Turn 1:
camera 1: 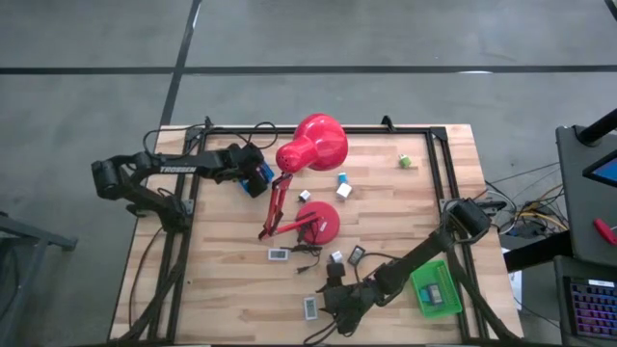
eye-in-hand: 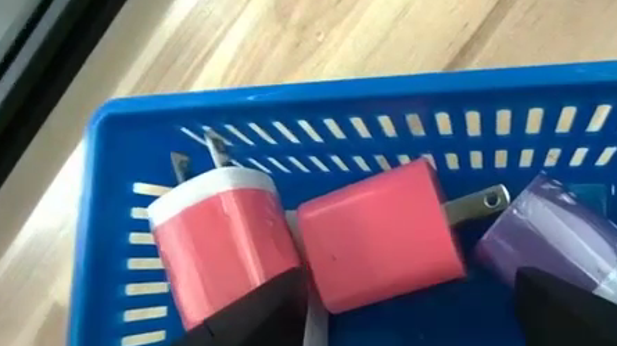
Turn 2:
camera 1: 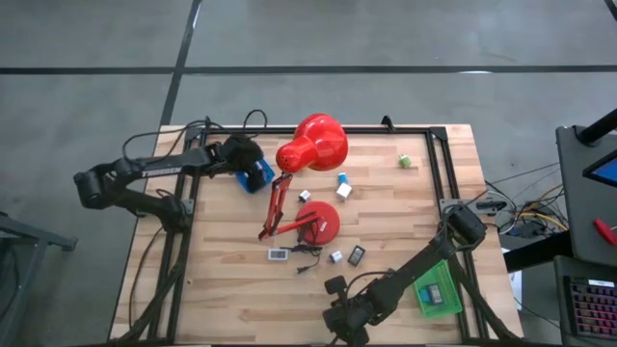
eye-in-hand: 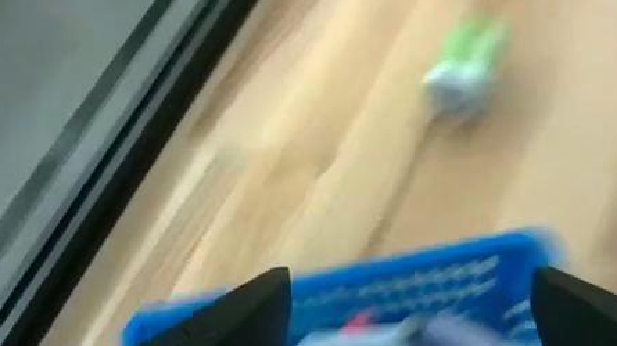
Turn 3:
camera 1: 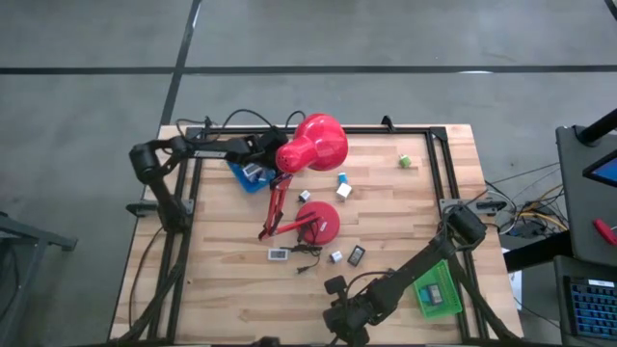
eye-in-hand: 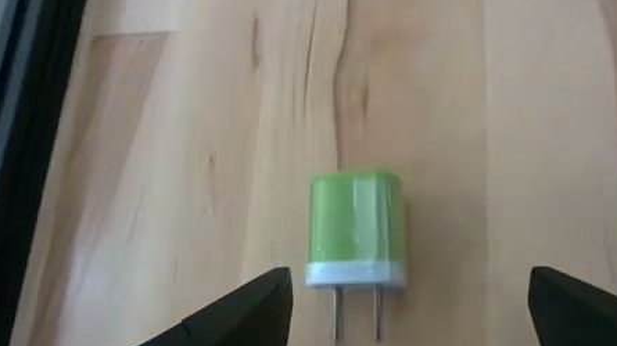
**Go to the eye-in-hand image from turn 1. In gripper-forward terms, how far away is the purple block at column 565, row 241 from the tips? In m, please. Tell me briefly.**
Something like 0.006 meters.

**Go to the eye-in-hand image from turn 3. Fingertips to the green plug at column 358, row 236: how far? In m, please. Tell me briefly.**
About 0.026 meters.

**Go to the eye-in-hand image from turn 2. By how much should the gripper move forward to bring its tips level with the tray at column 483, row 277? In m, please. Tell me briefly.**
0.050 meters along the approach axis.

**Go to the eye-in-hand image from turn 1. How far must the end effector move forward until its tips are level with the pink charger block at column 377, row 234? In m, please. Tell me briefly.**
Looks like 0.010 meters.

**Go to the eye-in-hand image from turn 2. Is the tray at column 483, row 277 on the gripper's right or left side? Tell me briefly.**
Easy: right.

